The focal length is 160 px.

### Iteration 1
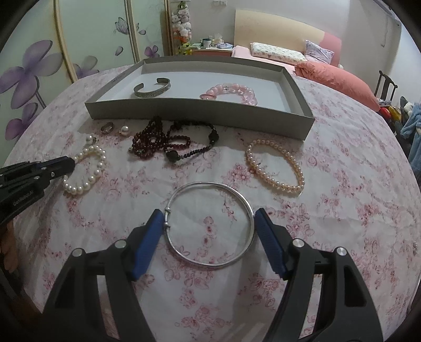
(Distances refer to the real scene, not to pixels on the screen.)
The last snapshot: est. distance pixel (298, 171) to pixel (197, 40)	2.261 metres.
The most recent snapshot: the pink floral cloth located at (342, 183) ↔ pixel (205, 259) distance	0.161 metres.

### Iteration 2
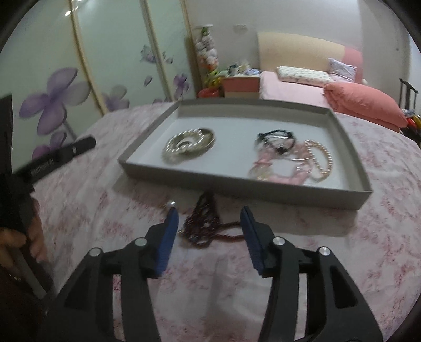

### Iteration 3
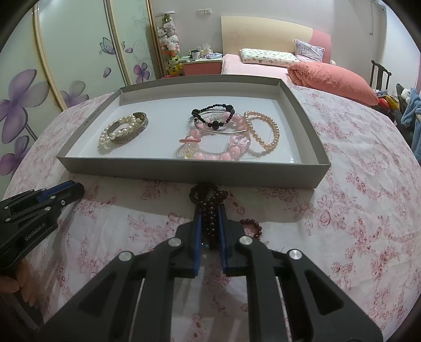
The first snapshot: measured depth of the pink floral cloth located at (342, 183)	0.135 metres.
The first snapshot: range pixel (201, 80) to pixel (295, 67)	1.410 metres.
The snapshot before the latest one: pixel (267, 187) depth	0.143 metres.
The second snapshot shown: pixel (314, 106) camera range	0.243 metres.
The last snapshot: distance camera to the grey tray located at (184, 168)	0.127 metres.
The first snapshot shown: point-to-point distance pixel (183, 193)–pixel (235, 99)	0.163 metres.
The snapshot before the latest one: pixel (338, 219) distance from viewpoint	0.127 metres.
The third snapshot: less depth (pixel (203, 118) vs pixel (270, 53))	Pixel (203, 118).
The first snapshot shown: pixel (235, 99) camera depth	0.219 metres.
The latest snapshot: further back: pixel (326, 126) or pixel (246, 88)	Pixel (246, 88).
